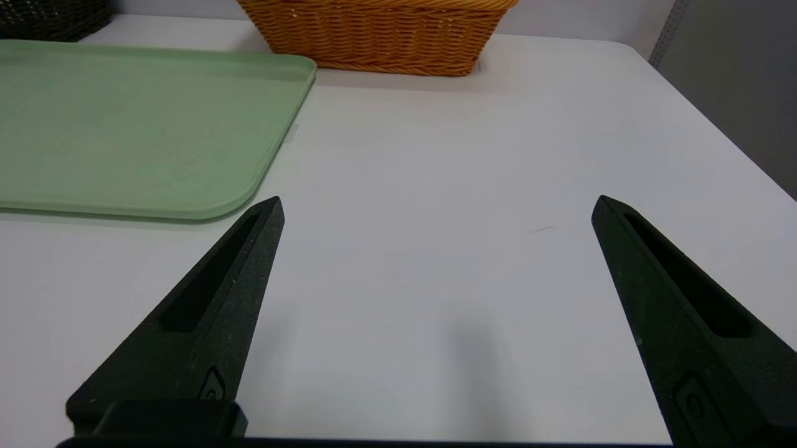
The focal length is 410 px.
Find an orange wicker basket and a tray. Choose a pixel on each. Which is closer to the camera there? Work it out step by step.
Orange wicker basket: pixel (394, 36), depth ≈ 41.3 cm
Tray: pixel (142, 128), depth ≈ 34.3 cm
Comparison: 34.3 < 41.3
Closer: tray
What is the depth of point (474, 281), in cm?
23.5
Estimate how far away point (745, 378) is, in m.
0.06
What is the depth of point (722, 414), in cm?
6.5
